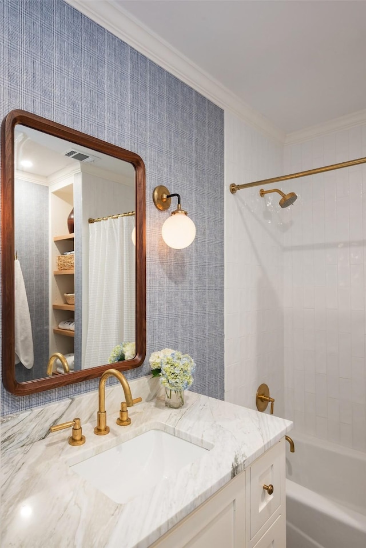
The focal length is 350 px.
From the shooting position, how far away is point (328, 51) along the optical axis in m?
1.69

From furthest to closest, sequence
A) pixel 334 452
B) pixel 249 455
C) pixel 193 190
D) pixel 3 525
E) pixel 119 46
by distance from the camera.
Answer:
pixel 334 452 → pixel 193 190 → pixel 119 46 → pixel 249 455 → pixel 3 525

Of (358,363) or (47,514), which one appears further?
(358,363)

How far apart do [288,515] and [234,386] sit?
70 centimetres

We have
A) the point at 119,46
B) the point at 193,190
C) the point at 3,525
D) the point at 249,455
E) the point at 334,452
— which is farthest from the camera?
the point at 334,452

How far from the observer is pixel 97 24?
138cm

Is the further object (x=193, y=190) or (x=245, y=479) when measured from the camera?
(x=193, y=190)

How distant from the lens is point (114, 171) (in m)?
1.44

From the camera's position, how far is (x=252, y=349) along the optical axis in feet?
7.52

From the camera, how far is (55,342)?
123cm

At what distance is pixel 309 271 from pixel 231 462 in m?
1.87

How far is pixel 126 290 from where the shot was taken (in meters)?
1.48

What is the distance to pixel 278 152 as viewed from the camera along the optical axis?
8.75 ft

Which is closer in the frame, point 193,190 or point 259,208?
point 193,190

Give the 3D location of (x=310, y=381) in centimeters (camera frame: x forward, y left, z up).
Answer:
(256, -93, -79)

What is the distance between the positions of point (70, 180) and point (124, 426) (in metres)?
0.92

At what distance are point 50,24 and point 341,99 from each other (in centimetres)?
173

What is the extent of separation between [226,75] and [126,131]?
772mm

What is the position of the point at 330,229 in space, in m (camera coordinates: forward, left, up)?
(2.51, -1.06, 0.32)

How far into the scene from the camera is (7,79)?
3.61ft

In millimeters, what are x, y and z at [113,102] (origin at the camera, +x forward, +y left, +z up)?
(1439, 286, 710)

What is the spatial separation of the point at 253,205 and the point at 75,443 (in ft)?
5.87

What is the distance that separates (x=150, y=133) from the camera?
1.60m
